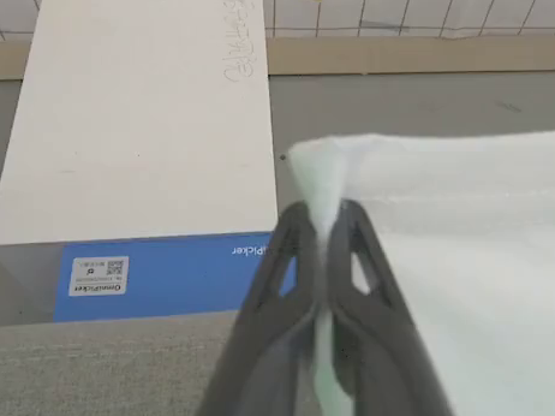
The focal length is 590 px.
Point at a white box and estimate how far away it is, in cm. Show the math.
Pixel: (135, 207)
Endpoints: (6, 153), (271, 152)
Size in pixels = √((271 - 6)² + (153 - 152)²) = 265 px
Real size ≈ 22.2 cm
Depth = focal length · real size / size in pixels = 590 · 22.2 / 265 = 49.4 cm
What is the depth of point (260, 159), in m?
0.502
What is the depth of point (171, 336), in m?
0.223
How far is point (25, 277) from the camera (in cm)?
49.1
